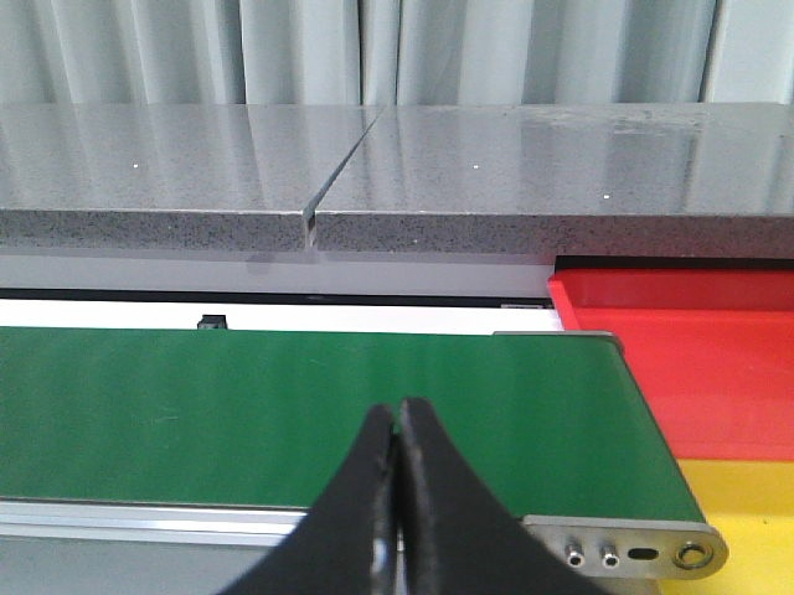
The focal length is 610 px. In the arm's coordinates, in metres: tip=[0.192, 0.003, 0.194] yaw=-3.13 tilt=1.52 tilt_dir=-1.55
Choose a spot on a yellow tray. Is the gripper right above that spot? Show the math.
Yellow tray: at (751, 510)
Going straight down, the gripper lands: below the image
Gap right in the image ~ 0.186 m
Gap up in the image ~ 0.171 m
Image right, in the arm's axes = (cos(yaw), sin(yaw)) = (cos(-3.13), sin(-3.13)) = (-1.000, -0.012)
Image up, in the arm's axes = (-sin(yaw), cos(yaw)) = (0.012, -1.000)
Move = gap right * image right + gap up * image up = 0.186 * (-1.000, -0.012) + 0.171 * (0.012, -1.000) = (-0.184, -0.173) m
New position = tip + move = (0.192, 0.003) + (-0.184, -0.173) = (0.008, -0.170) m
Distance to move = sqrt((-0.184)**2 + (-0.173)**2) = 0.253 m
Lined up (within 0.02 m)? 0.253 >= 0.02, so no
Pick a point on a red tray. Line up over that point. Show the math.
Red tray: at (695, 360)
Going straight down, the gripper lands: below the image
Gap right in the image ~ 0.226 m
Gap up in the image ~ 0.332 m
Image right, in the arm's axes = (cos(yaw), sin(yaw)) = (cos(-3.13), sin(-3.13)) = (-1.000, -0.012)
Image up, in the arm's axes = (-sin(yaw), cos(yaw)) = (0.012, -1.000)
Move = gap right * image right + gap up * image up = 0.226 * (-1.000, -0.012) + 0.332 * (0.012, -1.000) = (-0.222, -0.335) m
New position = tip + move = (0.192, 0.003) + (-0.222, -0.335) = (-0.030, -0.332) m
Distance to move = sqrt((-0.222)**2 + (-0.335)**2) = 0.402 m
Lined up to begin with (within 0.02 m)? 0.402 >= 0.02, so no
